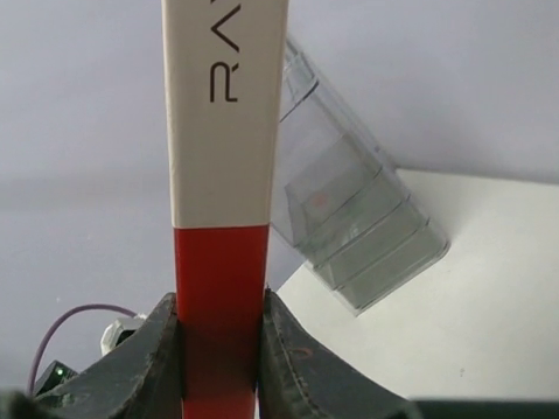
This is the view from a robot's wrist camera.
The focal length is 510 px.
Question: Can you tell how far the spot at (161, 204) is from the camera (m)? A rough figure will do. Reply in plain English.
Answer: 0.97 meters, roughly.

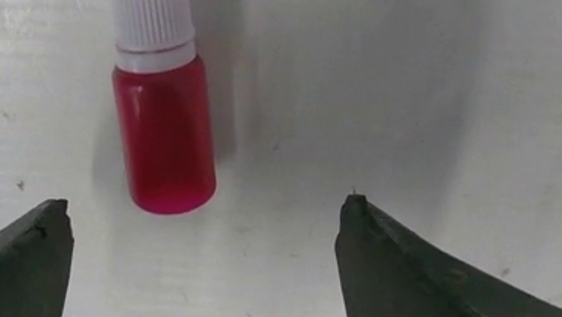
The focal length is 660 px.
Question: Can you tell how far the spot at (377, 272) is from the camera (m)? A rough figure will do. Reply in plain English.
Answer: 0.11 meters, roughly.

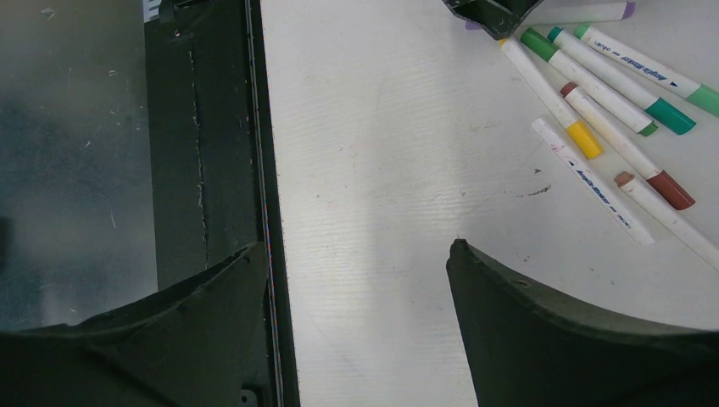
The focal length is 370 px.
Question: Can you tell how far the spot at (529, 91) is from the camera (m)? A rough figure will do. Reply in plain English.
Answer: 0.30 meters, roughly.

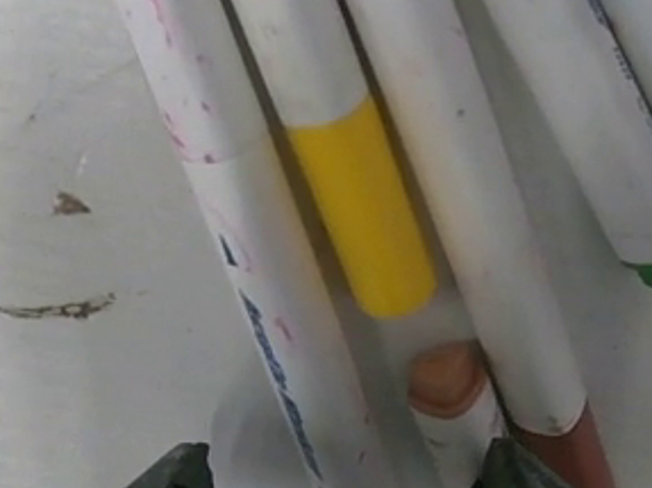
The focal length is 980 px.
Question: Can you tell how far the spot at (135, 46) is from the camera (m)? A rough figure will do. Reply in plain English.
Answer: 0.14 meters, roughly.

